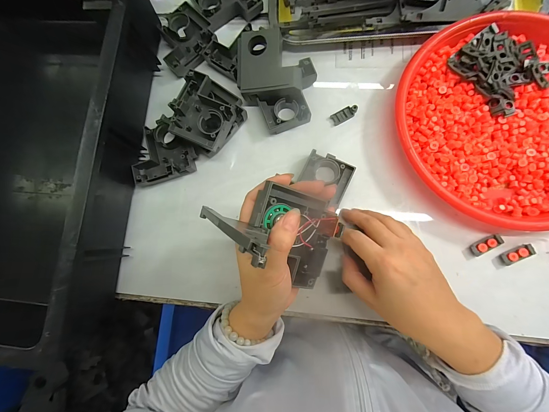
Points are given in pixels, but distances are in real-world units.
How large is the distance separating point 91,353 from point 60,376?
7.1cm

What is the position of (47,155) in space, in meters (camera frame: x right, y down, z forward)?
(-0.323, -0.071, 0.339)

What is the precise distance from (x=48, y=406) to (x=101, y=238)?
2.223 feet

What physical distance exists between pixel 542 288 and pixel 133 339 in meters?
0.820

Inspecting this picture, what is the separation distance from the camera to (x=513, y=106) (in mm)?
278

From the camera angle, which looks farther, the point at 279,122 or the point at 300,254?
the point at 279,122

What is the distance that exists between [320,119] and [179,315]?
0.365m

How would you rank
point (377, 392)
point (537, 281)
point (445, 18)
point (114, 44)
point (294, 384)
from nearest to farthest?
point (377, 392)
point (294, 384)
point (114, 44)
point (537, 281)
point (445, 18)

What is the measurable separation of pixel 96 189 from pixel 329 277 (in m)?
0.263

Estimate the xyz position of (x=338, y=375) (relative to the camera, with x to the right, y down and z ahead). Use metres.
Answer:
(0.054, 0.143, 0.201)

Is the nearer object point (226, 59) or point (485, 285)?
point (485, 285)

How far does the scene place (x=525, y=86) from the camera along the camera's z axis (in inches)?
11.09

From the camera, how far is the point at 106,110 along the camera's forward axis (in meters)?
0.237

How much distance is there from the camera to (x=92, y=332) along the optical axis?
24.50 inches

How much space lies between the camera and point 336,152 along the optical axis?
310 mm

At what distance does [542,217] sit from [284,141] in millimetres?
299

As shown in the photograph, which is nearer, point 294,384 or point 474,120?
point 294,384

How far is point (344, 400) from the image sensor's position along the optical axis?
0.182 metres

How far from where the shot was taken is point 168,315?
37.7 cm

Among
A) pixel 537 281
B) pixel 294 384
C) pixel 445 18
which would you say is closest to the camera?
pixel 294 384

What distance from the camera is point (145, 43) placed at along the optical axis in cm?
29.8

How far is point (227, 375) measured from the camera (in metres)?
0.238

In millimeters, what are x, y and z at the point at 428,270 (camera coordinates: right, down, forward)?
(139, 59, 216)
